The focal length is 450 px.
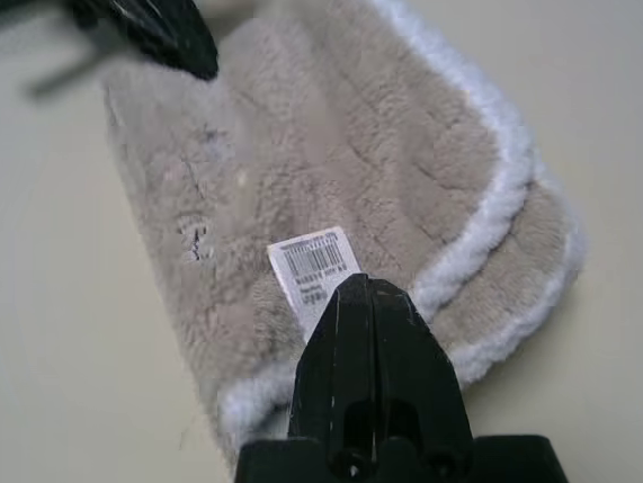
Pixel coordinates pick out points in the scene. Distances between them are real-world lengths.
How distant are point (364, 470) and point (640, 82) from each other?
0.252 meters

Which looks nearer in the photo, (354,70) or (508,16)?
(354,70)

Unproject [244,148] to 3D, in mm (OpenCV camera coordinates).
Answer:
(-27, -33, 156)

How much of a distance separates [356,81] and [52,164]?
130 mm

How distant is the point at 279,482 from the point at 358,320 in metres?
0.042

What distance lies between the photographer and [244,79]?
17.2 cm

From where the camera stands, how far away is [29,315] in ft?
0.482

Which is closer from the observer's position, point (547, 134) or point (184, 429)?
point (184, 429)

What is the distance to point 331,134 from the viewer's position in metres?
0.153

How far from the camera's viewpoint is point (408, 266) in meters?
0.126

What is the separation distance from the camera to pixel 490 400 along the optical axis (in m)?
0.133

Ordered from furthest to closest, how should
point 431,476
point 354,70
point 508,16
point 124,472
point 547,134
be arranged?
point 508,16, point 547,134, point 354,70, point 124,472, point 431,476

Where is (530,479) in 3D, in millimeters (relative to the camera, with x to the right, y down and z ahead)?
(28, 32, 58)

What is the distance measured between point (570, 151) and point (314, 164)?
0.123m

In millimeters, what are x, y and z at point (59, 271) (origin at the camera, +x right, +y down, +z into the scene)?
(-93, 11, 156)

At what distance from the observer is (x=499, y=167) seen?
0.123 metres

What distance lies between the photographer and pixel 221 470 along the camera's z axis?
0.404ft

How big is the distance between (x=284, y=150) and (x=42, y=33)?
17.6 centimetres

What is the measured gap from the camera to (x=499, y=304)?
114 millimetres

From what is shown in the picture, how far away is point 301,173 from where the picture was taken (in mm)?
148

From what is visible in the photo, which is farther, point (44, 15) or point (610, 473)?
point (44, 15)

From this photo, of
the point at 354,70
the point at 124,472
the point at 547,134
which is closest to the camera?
the point at 124,472

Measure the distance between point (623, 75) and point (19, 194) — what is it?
28.8 cm
